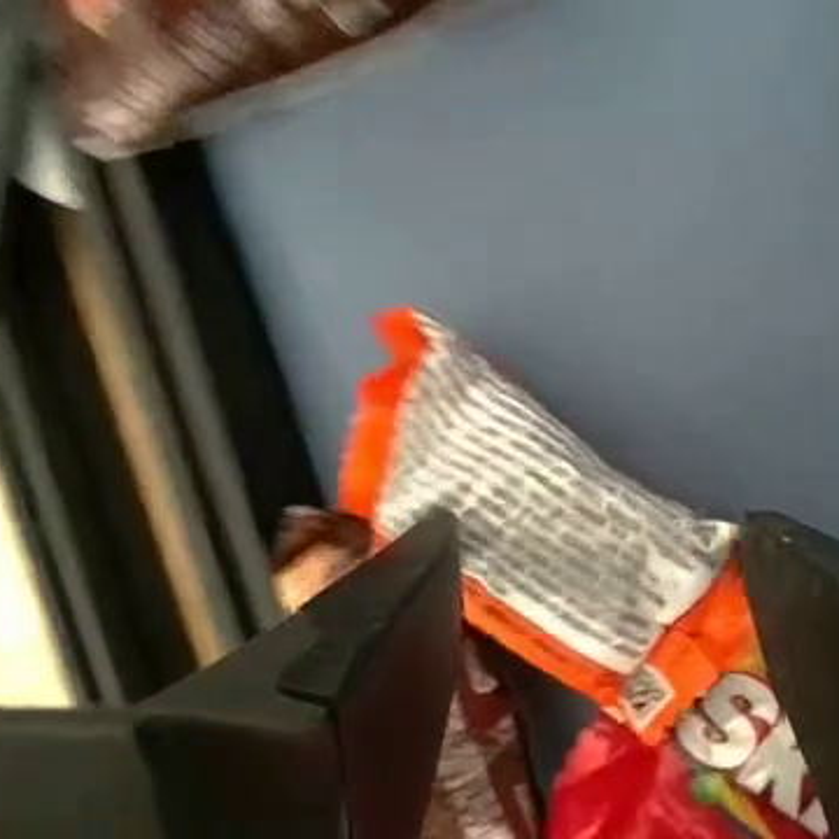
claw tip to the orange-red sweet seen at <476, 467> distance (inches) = 0.9
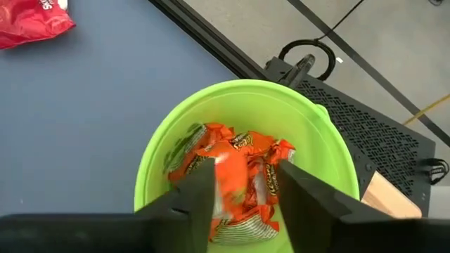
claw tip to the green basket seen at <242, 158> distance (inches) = 2.9
